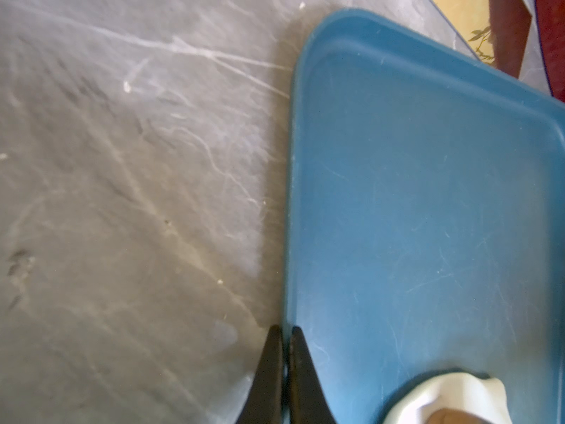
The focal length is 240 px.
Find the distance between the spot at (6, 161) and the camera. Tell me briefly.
Measured from the camera, the spot at (6, 161) is 6.5 centimeters away.
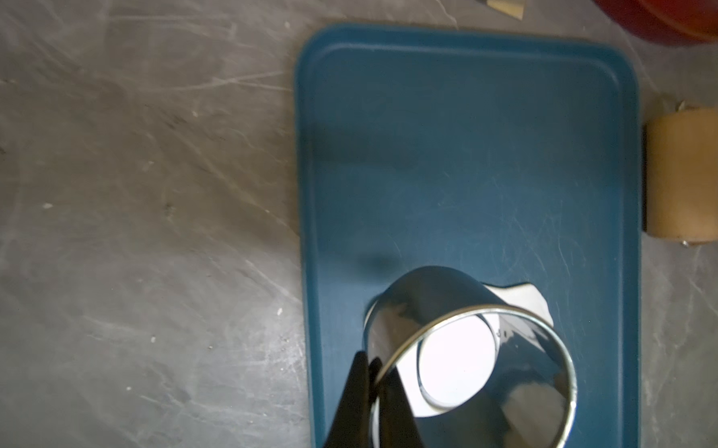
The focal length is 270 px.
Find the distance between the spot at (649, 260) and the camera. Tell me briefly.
Measured from the camera, the spot at (649, 260) is 23.4 centimeters away.
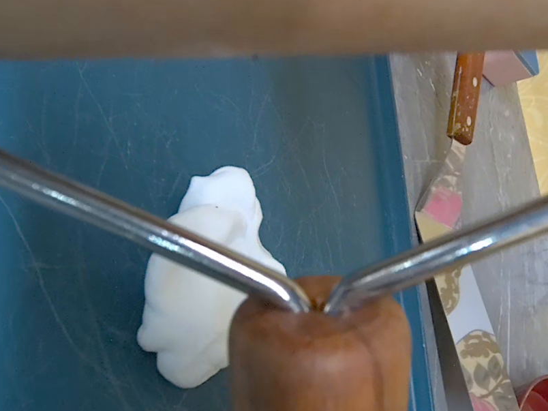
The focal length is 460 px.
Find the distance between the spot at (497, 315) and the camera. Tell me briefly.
Measured from the camera, the spot at (497, 315) is 39.6 centimeters away.
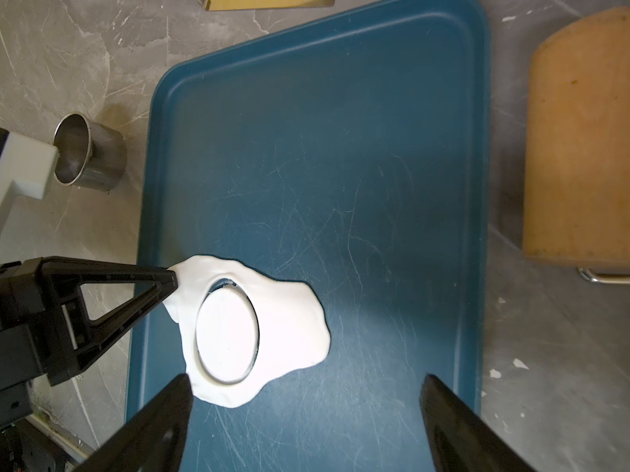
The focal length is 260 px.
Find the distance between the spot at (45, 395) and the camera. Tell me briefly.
Measured from the camera, the spot at (45, 395) is 30.2 centimeters away.
